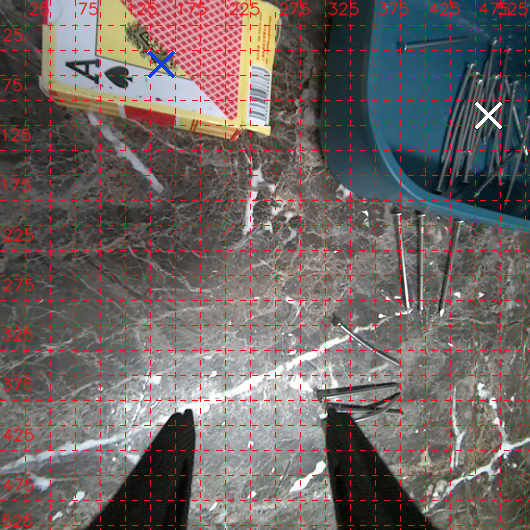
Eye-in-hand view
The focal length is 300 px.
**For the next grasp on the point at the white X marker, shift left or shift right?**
right

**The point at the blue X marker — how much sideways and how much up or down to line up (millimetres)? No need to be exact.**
49 left and 101 up

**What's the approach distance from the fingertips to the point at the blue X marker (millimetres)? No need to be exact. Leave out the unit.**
107

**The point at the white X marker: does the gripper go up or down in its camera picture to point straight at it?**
up

